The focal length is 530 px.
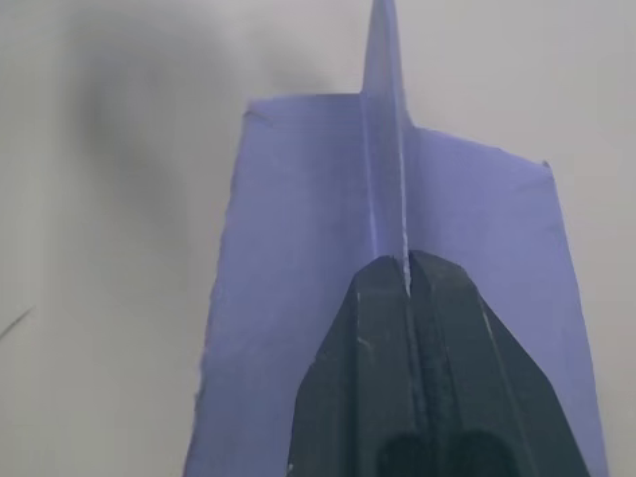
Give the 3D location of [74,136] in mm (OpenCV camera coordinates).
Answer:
(-82, -35, 182)

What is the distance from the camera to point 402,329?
0.229 feet

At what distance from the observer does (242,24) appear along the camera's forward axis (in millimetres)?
230

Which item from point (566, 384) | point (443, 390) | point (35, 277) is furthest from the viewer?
point (35, 277)

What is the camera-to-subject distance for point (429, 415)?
6.2cm

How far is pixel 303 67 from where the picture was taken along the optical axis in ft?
0.68

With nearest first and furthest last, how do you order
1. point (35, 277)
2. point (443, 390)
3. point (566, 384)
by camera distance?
point (443, 390)
point (566, 384)
point (35, 277)

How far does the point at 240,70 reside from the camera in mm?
205

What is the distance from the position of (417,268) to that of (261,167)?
79 millimetres

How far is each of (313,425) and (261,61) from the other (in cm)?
17.7

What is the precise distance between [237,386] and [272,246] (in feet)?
0.12

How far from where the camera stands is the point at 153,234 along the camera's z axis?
0.490 feet

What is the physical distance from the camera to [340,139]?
153mm

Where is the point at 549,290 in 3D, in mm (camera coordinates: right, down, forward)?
(56, 13, 124)

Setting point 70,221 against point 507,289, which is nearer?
point 507,289

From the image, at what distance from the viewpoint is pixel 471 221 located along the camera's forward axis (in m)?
0.13

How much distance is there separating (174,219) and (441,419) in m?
0.11

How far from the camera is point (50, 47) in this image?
0.698 feet

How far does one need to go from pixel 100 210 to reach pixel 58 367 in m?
0.05

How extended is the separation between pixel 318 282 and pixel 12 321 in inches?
3.16

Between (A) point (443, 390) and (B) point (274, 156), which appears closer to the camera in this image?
(A) point (443, 390)

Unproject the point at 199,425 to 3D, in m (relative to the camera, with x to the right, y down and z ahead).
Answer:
(-0.024, 0.038, 0.109)

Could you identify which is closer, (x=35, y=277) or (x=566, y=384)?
(x=566, y=384)
